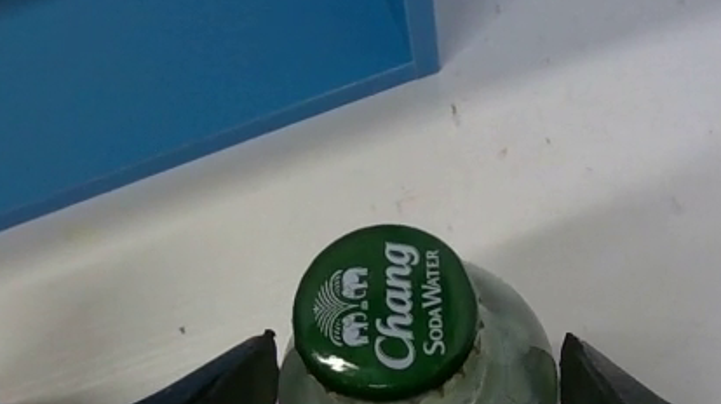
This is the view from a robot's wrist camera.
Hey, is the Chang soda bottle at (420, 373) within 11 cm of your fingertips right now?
yes
